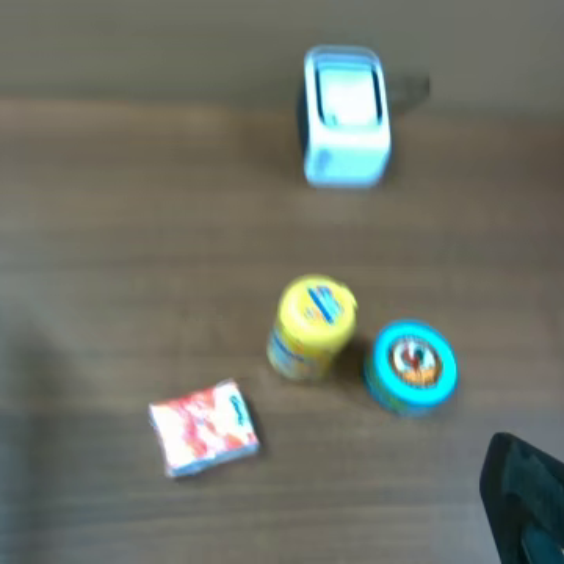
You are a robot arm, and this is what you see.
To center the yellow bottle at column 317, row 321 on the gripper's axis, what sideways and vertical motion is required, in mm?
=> Shift 64 mm to the right and 118 mm down.
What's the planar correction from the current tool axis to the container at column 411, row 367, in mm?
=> The sideways and vertical offset from the gripper's axis to the container at column 411, row 367 is 153 mm to the right and 180 mm down.
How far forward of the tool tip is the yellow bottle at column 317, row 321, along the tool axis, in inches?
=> 9.9 in along the approach axis.
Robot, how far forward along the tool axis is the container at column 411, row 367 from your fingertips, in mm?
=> Still 282 mm.
